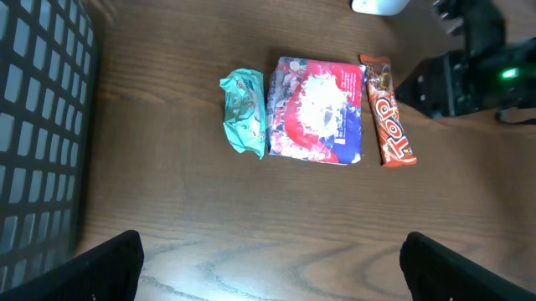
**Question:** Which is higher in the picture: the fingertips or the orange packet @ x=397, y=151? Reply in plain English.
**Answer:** In the picture, the orange packet @ x=397, y=151 appears higher than the fingertips.

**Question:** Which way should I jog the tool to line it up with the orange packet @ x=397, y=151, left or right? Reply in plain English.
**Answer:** right

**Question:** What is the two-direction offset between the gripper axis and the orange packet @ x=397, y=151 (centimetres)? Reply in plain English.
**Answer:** The gripper should go 18.4 centimeters right and 10.2 centimeters down.

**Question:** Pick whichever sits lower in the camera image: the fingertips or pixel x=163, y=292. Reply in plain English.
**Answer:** In the camera image, pixel x=163, y=292 appears lower than the fingertips.

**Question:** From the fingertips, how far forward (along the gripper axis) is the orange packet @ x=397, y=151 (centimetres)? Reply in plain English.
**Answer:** About 28.2 centimeters.

